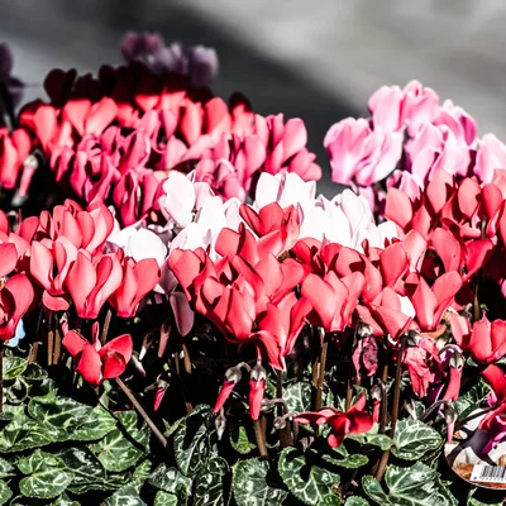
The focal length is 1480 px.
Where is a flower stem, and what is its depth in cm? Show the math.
Location: (394, 407)
Edges: (378, 481), (402, 334)
Size in pixels = √((402 − 378)² + (481 − 334)²) = 149 px
Real size ≈ 7.4 cm
Depth = focal length × real size ÷ size in pixels = 1480 × 7.4 ÷ 149 = 73.5 cm
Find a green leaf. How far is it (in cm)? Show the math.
Location: (71, 419)
Edges: (28, 407), (111, 429)
Size in pixels = √((111 − 28)² + (429 − 407)²) = 86 px
Real size ≈ 4.4 cm
Depth = focal length × real size ÷ size in pixels = 1480 × 4.4 ÷ 86 = 75.7 cm
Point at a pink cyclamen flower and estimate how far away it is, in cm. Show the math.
Location: (340, 420)
Edges: (295, 421), (371, 419)
Size in pixels = √((371 − 295)² + (421 − 419)²) = 76 px
Real size ≈ 3.5 cm
Depth = focal length × real size ÷ size in pixels = 1480 × 3.5 ÷ 76 = 68.2 cm
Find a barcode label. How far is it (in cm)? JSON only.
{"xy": [504, 475], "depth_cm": 73.5}
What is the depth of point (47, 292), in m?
0.73
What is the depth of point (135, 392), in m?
0.80
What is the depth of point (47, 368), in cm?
77.6
